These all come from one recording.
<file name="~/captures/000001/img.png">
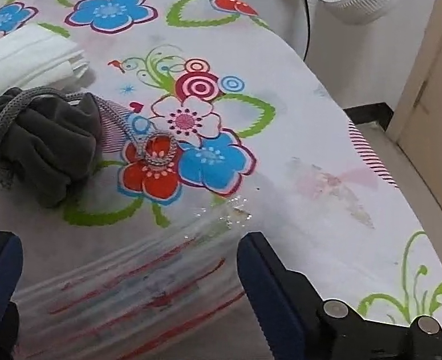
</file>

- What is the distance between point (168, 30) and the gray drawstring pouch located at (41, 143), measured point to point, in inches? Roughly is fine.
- 6 inches
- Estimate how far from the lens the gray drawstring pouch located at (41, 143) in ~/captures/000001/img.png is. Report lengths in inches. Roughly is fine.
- 5 inches
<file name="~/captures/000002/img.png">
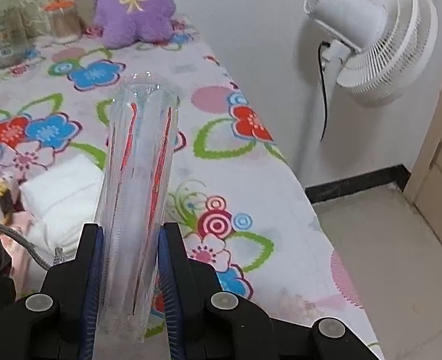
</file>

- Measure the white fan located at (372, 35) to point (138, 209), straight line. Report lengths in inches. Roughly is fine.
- 26 inches
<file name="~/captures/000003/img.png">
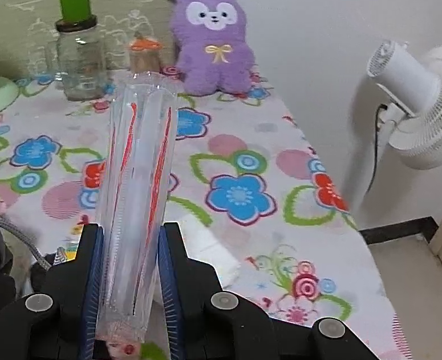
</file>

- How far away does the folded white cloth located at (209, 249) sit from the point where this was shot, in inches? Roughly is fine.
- 12 inches
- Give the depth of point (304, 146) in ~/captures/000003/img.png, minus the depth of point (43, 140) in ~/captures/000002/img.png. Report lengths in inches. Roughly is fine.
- 6 inches
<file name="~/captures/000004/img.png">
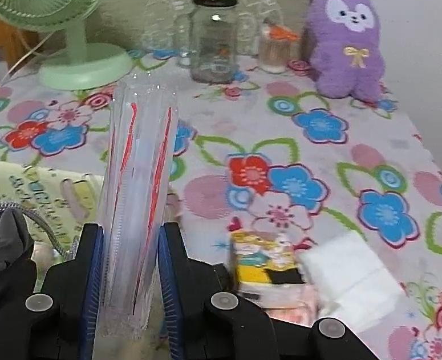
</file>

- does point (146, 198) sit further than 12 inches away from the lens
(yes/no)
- No
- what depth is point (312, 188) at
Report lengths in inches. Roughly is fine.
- 15 inches
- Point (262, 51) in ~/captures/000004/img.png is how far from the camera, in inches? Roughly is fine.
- 23 inches
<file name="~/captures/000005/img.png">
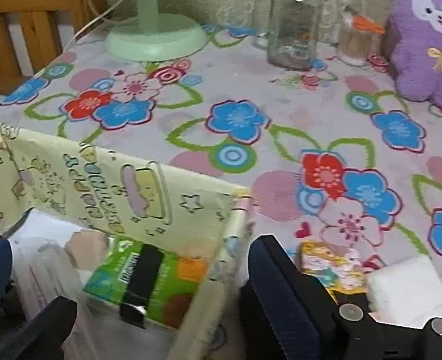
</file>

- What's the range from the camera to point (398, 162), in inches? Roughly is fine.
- 15 inches
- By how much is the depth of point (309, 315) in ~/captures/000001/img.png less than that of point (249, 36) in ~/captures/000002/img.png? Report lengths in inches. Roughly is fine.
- 26 inches
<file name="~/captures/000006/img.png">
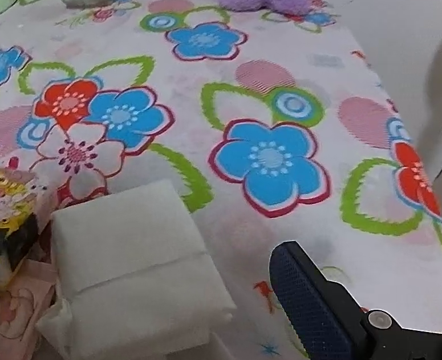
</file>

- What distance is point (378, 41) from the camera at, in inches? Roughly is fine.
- 23 inches
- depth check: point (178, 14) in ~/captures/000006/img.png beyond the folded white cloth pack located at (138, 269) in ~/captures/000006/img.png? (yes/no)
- Yes
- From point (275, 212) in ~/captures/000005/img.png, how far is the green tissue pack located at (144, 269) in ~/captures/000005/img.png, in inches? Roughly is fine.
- 5 inches
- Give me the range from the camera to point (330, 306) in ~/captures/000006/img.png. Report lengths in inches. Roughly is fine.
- 3 inches
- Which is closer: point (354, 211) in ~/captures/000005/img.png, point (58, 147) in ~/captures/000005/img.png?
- Point (58, 147) in ~/captures/000005/img.png
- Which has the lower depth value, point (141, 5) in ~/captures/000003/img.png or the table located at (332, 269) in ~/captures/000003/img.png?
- The table located at (332, 269) in ~/captures/000003/img.png
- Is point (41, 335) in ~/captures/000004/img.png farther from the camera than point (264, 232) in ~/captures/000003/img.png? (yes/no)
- No
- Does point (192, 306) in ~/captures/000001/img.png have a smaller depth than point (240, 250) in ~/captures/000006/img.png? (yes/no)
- Yes
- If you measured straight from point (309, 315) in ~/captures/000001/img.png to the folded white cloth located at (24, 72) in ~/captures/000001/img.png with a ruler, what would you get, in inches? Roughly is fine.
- 7 inches
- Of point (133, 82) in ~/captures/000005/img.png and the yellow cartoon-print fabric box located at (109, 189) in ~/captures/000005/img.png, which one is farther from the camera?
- Point (133, 82) in ~/captures/000005/img.png
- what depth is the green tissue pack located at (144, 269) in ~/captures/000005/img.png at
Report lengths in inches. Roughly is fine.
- 9 inches
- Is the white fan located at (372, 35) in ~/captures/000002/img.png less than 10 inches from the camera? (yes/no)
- No
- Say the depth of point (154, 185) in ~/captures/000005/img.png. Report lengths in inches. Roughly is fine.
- 8 inches
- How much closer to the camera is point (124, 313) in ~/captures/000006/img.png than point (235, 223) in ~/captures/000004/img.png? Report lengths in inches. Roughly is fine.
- 8 inches
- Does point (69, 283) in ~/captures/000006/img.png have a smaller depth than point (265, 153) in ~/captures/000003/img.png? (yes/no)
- Yes
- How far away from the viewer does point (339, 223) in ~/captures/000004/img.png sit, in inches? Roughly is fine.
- 14 inches
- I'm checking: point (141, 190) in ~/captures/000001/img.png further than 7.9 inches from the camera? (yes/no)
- No
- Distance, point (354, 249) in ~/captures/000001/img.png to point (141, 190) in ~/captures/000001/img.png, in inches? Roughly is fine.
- 4 inches
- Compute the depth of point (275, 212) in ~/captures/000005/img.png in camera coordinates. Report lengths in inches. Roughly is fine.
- 12 inches
